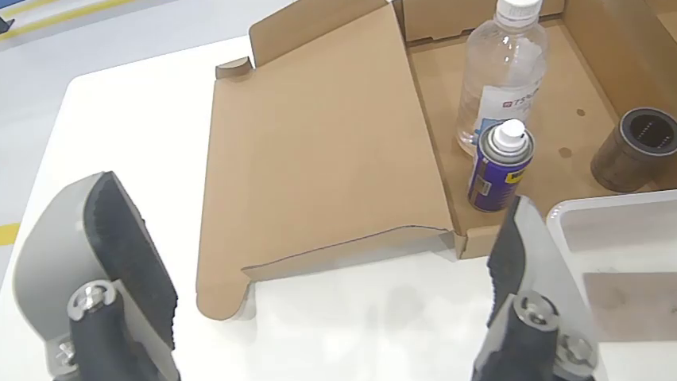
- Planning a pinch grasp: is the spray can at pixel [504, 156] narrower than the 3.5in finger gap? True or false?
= true
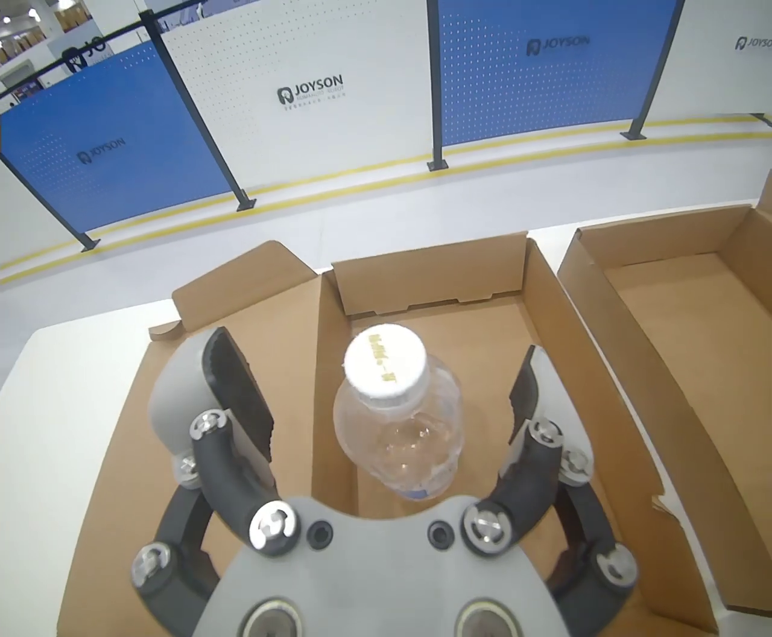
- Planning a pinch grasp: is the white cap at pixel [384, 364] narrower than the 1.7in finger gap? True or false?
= true
